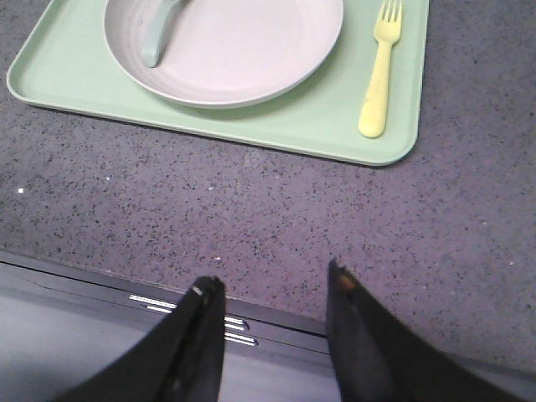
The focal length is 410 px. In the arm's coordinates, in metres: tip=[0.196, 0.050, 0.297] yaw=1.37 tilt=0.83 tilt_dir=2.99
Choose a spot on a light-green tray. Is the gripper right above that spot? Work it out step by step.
Light-green tray: at (64, 69)
Where the gripper would land: (290, 363)
Gap right in the picture ~ -0.208 m
Gap up in the picture ~ 0.265 m
Picture right, in the arm's axes = (cos(yaw), sin(yaw)) = (cos(1.37), sin(1.37)) = (0.199, 0.980)
Picture up, in the arm's axes = (-sin(yaw), cos(yaw)) = (-0.980, 0.199)
Move = gap right * picture right + gap up * picture up = -0.208 * (0.199, 0.980) + 0.265 * (-0.980, 0.199) = (-0.301, -0.151) m
Target = tip + move = (0.196, 0.050) + (-0.301, -0.151) = (-0.105, -0.101) m
Distance to move = sqrt((-0.301)**2 + (-0.151)**2) = 0.337 m
Lined up (within 0.02 m)? 0.337 >= 0.02, so no
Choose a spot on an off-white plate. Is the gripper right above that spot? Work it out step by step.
Off-white plate: at (235, 54)
Where the gripper would land: (290, 363)
Gap right in the picture ~ -0.042 m
Gap up in the picture ~ 0.277 m
Picture right, in the arm's axes = (cos(yaw), sin(yaw)) = (cos(1.37), sin(1.37)) = (0.199, 0.980)
Picture up, in the arm's axes = (-sin(yaw), cos(yaw)) = (-0.980, 0.199)
Move = gap right * picture right + gap up * picture up = -0.042 * (0.199, 0.980) + 0.277 * (-0.980, 0.199) = (-0.280, 0.014) m
Target = tip + move = (0.196, 0.050) + (-0.280, 0.014) = (-0.084, 0.064) m
Distance to move = sqrt((-0.280)**2 + 0.014**2) = 0.280 m
Lined up (within 0.02 m)? 0.280 >= 0.02, so no
